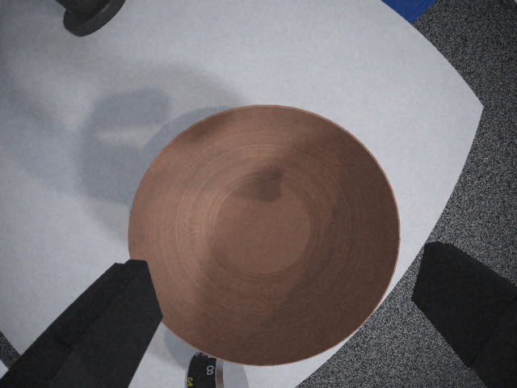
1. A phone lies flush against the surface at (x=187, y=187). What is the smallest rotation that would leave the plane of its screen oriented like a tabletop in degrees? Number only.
54
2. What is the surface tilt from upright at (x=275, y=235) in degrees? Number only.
90
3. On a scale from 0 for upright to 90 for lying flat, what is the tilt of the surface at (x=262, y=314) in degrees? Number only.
36
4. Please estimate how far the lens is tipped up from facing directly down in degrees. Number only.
4
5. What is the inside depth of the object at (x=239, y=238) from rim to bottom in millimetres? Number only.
70
